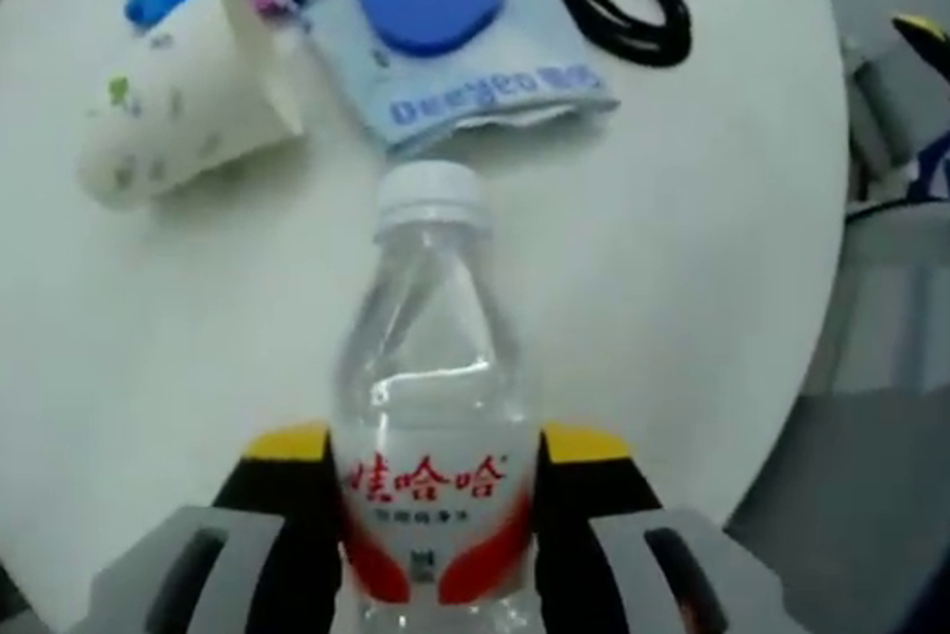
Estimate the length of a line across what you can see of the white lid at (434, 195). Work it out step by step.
Real span: about 2.9 cm
Edges: (378, 198), (482, 193)
Span in pixels = sqrt((482 - 378)^2 + (198 - 193)^2) = 104 px
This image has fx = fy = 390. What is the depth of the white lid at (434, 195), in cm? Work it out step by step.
Depth = focal length * real span / span in pixels = 390 * 2.9 / 104 = 10.9 cm
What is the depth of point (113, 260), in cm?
13.2
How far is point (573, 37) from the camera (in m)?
0.147
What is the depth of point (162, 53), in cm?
8.3
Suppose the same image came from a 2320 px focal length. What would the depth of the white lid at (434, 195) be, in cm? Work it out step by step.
Depth = focal length * real span / span in pixels = 2320 * 2.9 / 104 = 64.7 cm
